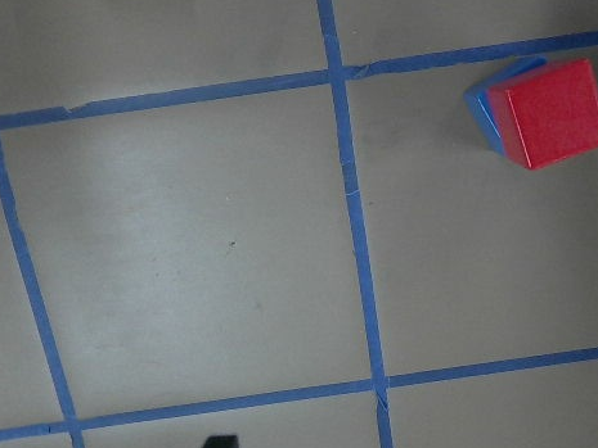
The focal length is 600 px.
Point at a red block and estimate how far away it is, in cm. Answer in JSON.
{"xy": [548, 114], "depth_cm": 33.2}
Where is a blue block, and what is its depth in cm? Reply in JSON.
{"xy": [477, 94], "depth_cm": 37.9}
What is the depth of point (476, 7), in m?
0.409
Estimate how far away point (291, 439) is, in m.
0.485
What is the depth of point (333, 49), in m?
0.412
